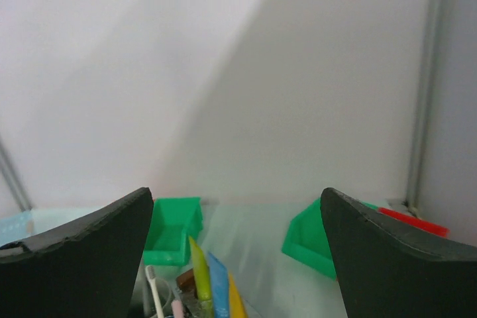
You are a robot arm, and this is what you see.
Euclidean distance, fingertips → the white toothbrush at <150, 276>? Answer in centimeters.
32.5
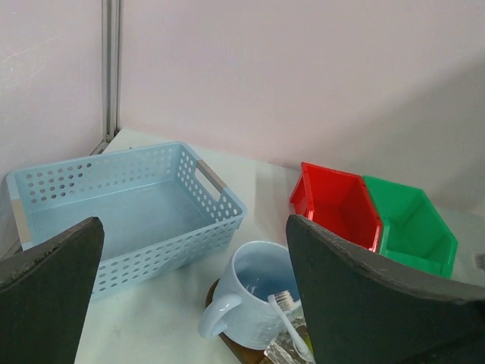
Euclidean distance, fingertips → the light blue ceramic mug at <240, 316>? Answer in centimeters.
24.5
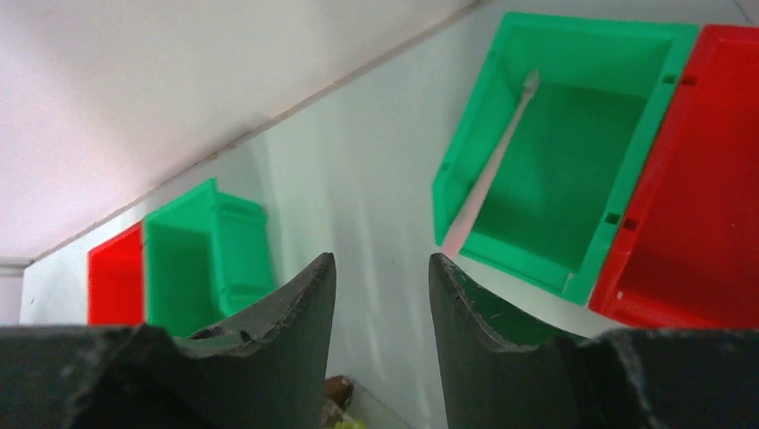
Euclidean distance, fingertips → the slim pale pink toothbrush at <462, 225>? Answer in centimeters.
15.5
